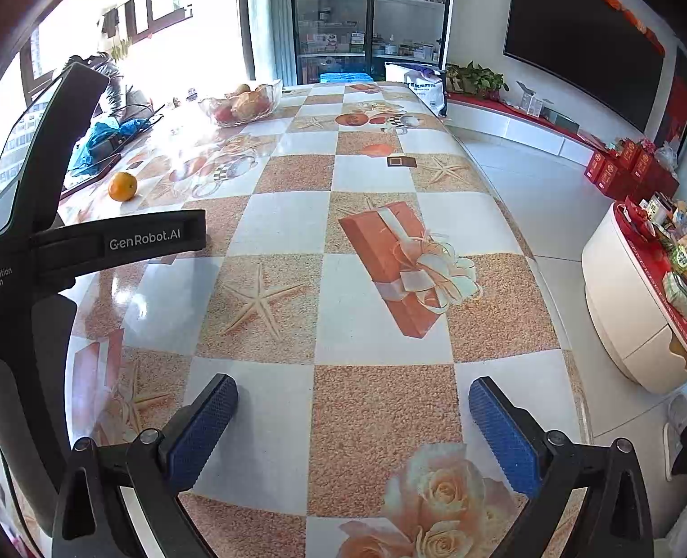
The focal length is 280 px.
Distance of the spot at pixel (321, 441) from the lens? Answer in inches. 4 in.
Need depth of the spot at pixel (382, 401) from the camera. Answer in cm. 11 cm.
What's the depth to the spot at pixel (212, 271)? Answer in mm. 153 mm.
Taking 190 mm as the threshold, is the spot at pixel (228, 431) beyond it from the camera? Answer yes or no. No.
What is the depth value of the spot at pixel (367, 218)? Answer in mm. 178 mm.
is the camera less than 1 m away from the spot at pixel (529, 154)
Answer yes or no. No.
